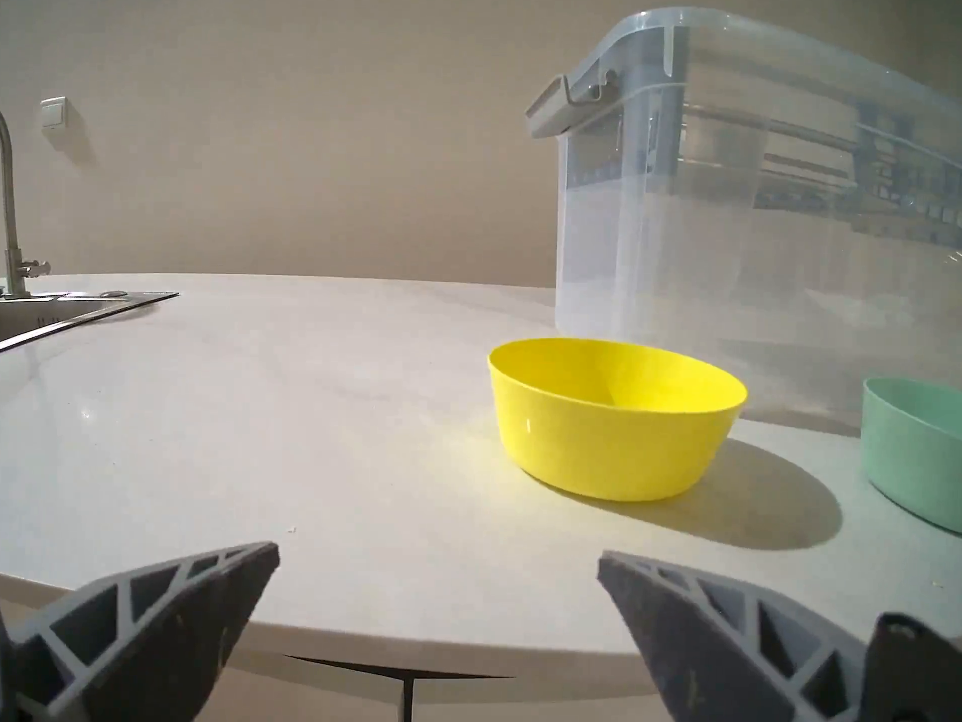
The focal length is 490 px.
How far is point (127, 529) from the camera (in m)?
0.17
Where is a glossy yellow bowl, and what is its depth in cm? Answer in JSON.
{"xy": [614, 416], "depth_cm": 17.5}
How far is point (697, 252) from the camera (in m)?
0.28
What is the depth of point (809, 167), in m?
0.26
